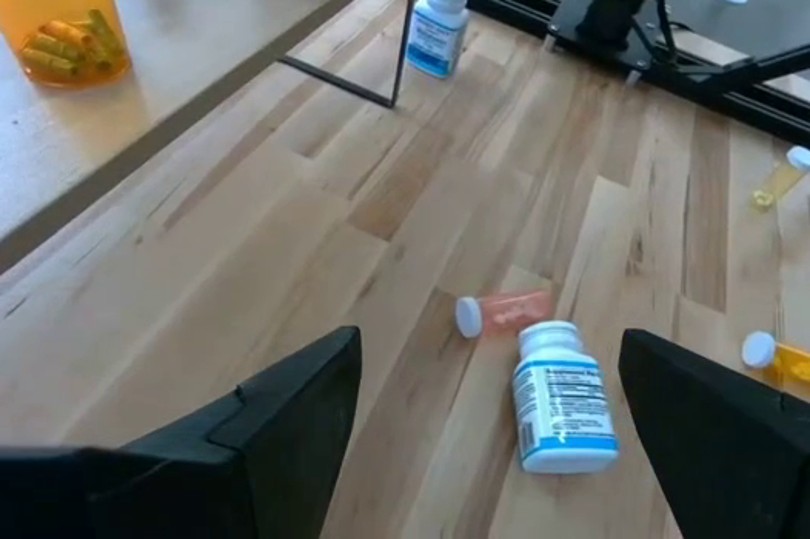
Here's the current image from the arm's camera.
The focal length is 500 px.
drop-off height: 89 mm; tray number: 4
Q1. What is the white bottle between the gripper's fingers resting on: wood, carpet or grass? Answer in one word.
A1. Wood

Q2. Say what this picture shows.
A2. A gripper's view of a wooden surface with white and blue bottles and several small coloured vials with white caps.

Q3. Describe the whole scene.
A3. Two dark gripper fingers reach over a light wooden surface, with a white and blue labelled bottle and a pink vial with a white cap between and just beyond them. Two yellowish vials with white caps lie on the right, and another white and blue bottle stands farther back. An orange container with yellowish items inside is at the upper left, and black equipment is at the upper right.

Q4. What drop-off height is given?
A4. The drop-off height given is 89 mm.

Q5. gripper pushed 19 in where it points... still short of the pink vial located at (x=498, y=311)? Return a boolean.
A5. false

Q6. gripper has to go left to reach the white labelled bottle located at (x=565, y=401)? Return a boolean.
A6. false

